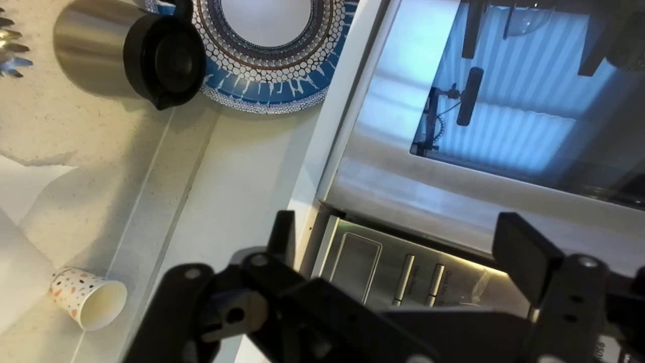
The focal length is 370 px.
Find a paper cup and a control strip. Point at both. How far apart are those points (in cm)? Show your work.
Paper cup: at (90, 295), depth: about 63.0 cm
Control strip: at (378, 262), depth: about 27.5 cm
Gap in the image plane: about 45.8 cm
Depth gap = 63.0 - 27.5 = 35.5 cm
Straight-line distance = sqrt(gap in the image plane^2 + depth gap^2) = sqrt(45.8^2 + 35.5^2) = 57.9 cm
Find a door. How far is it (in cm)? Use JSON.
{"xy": [453, 189], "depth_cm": 23.4}
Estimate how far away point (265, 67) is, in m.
0.701
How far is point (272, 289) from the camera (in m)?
0.100
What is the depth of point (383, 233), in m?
0.280
